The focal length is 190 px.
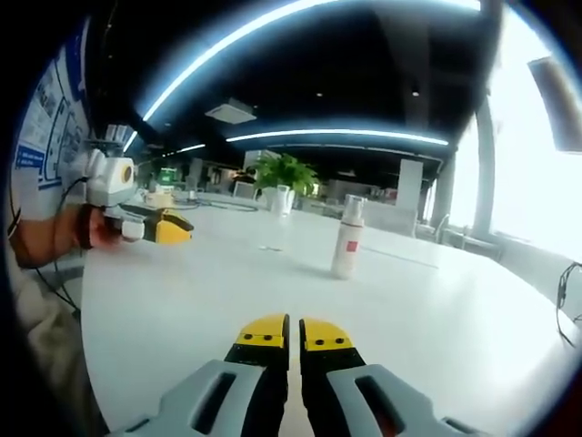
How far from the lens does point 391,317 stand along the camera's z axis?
17.9 cm

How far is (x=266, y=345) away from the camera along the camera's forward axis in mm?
72

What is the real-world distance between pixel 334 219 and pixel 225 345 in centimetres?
108.6

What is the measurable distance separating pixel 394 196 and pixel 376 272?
5.187 m

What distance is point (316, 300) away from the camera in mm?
202

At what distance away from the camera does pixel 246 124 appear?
13.074 feet

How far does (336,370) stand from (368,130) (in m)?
4.100

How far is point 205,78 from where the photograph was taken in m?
2.287

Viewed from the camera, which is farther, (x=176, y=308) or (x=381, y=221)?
(x=381, y=221)

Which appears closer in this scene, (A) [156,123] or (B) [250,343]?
(B) [250,343]

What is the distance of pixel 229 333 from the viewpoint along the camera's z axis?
0.125 metres

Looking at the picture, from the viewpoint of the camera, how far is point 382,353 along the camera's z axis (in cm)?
11.9

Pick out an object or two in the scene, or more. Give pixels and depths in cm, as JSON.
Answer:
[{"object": "pump bottle", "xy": [347, 238], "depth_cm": 27.1}, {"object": "potted plant", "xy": [286, 173], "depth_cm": 91.3}, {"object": "white table", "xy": [200, 309], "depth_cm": 14.3}]

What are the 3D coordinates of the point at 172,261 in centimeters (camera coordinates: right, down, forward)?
(-17.1, 5.0, 21.7)

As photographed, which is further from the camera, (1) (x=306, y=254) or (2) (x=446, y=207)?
(2) (x=446, y=207)

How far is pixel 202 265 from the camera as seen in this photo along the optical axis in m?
0.233

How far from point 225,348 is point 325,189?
5218 mm

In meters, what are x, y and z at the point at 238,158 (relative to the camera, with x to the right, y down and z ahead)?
(-1.626, -1.781, 4.854)
